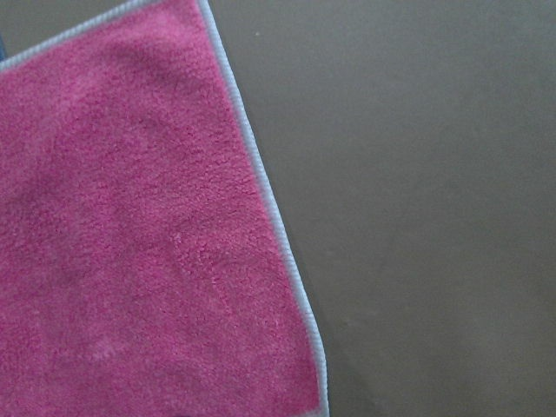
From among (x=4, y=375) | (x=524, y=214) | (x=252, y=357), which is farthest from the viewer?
(x=4, y=375)

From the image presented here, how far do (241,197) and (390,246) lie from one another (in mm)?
82

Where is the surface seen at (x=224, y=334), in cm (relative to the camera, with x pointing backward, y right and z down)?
(-21.7, -2.9, 6.9)

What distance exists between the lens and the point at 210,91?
0.723 ft

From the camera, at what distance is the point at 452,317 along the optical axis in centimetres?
19.9

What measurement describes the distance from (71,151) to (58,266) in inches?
2.66

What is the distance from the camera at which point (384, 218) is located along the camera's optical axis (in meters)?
0.20

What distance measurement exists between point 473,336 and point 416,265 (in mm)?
44

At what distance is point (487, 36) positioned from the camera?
7.73 inches

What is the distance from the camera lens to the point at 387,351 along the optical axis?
0.669 ft

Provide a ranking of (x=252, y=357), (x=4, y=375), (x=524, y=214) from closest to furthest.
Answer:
(x=524, y=214) < (x=252, y=357) < (x=4, y=375)

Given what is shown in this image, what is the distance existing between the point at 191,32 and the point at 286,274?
0.470 feet

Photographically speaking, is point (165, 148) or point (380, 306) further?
point (165, 148)

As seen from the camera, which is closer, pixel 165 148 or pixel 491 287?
pixel 491 287

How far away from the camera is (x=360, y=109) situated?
0.21 meters

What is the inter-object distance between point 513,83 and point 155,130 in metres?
0.19

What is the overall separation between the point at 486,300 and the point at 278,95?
147 mm

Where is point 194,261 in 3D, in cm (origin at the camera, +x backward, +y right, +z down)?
(-22.1, -4.7, 3.0)

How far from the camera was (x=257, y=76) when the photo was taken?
21.7 cm

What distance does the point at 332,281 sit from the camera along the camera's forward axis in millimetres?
209

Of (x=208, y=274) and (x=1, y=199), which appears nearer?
(x=208, y=274)

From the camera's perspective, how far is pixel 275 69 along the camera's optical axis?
0.706ft

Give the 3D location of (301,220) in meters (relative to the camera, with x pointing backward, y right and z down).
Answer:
(-0.212, 0.012, 0.007)
